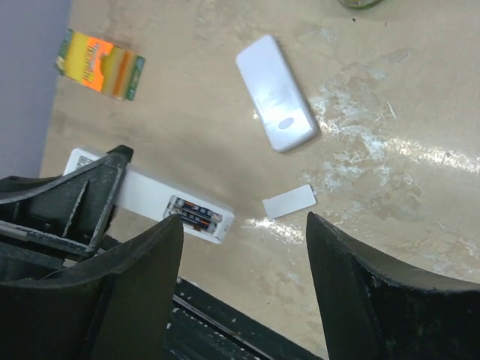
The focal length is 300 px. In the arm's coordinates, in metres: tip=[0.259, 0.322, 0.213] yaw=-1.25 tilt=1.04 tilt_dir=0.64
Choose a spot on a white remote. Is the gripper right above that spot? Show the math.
White remote: at (290, 125)
Where the gripper would land: (330, 213)
Gap right in the picture ~ -0.036 m
Gap up in the picture ~ 0.096 m
Picture right, in the arm's axes = (cos(yaw), sin(yaw)) = (cos(-1.25), sin(-1.25)) = (0.315, -0.949)
Picture up, in the arm's axes = (-sin(yaw), cos(yaw)) = (0.949, 0.315)
Move = gap right * picture right + gap up * picture up = -0.036 * (0.315, -0.949) + 0.096 * (0.949, 0.315) = (0.080, 0.064) m
Goal = tip + move = (0.259, 0.322) + (0.080, 0.064) = (0.339, 0.386) m
Distance to move = sqrt(0.080**2 + 0.064**2) = 0.102 m
Lined up (within 0.02 m)? 0.102 >= 0.02, so no
